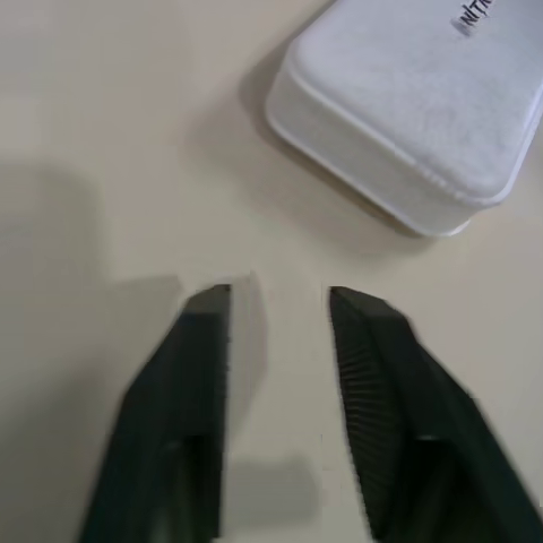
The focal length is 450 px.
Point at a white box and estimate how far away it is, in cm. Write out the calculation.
Location: (416, 98)
Edge pixels: (300, 36), (534, 130)
Apparent span = sqrt((534 - 300)**2 + (130 - 36)**2) = 252 px
Actual span ~ 7.6 cm
Distance = focal length * actual span / apparent span = 450 * 7.6 / 252 = 13.6 cm
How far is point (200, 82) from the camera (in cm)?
15.0
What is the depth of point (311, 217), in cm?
14.4
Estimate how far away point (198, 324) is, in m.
0.077
